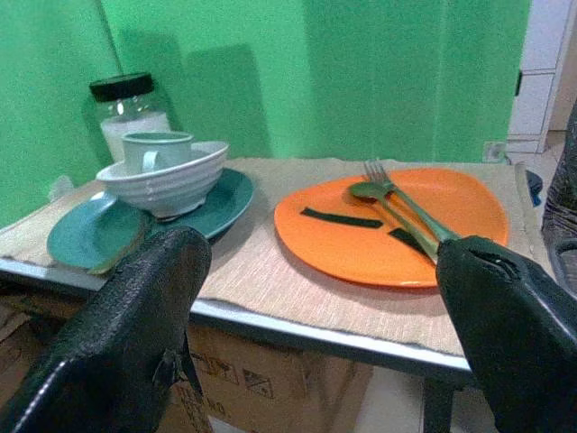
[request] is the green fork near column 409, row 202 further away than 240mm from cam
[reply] yes
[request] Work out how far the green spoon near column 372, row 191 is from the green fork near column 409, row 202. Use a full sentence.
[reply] The direct distance between the green spoon near column 372, row 191 and the green fork near column 409, row 202 works out to 46mm.
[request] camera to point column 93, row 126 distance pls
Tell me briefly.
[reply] Point column 93, row 126 is at a depth of 596mm.
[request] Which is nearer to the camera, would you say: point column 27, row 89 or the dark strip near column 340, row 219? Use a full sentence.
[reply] Of point column 27, row 89 and the dark strip near column 340, row 219, nearest the camera position is the dark strip near column 340, row 219.
